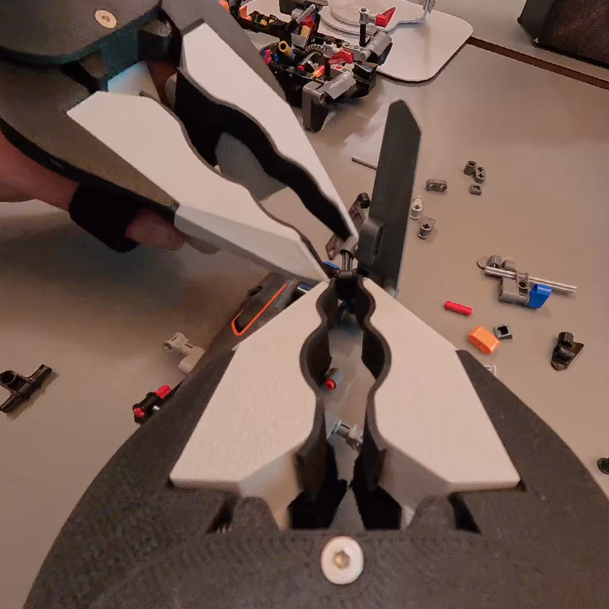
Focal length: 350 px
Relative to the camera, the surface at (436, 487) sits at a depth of 6.0 cm.
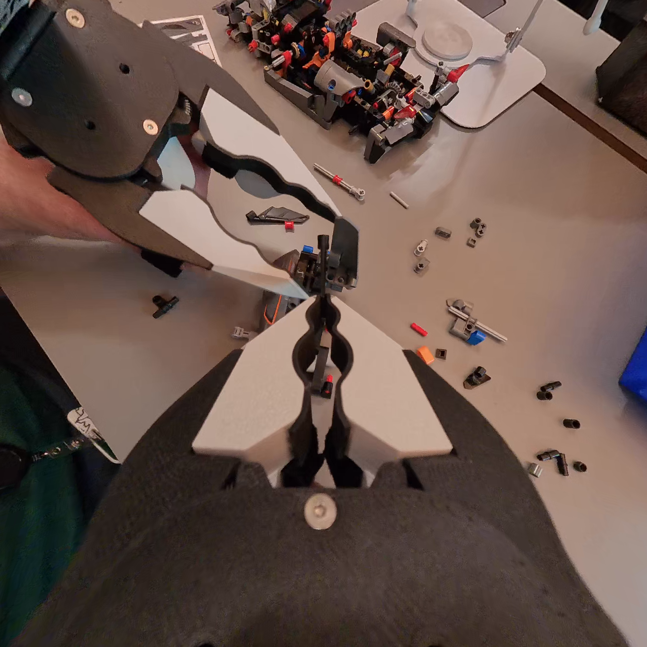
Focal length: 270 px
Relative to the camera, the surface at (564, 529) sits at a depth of 20.6 cm.
